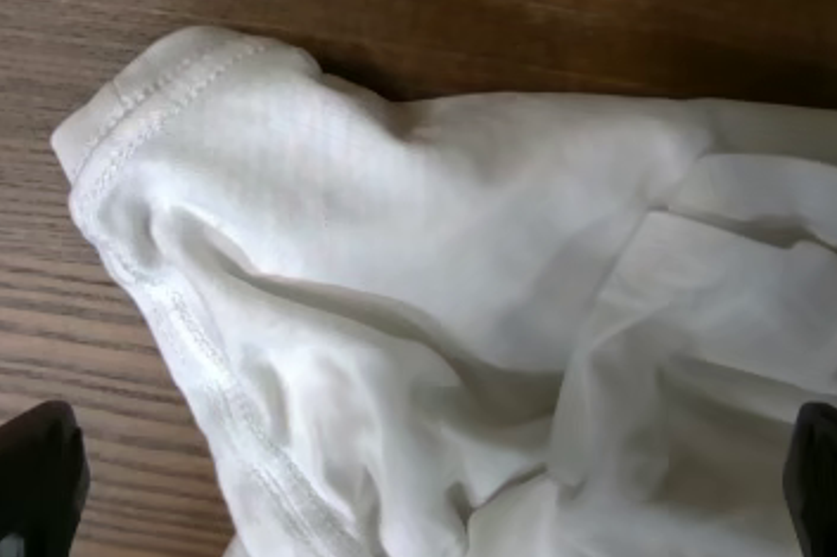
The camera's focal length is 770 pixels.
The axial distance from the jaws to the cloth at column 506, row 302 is 83 millimetres.
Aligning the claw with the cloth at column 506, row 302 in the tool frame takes 16 millimetres right and 39 millimetres down.
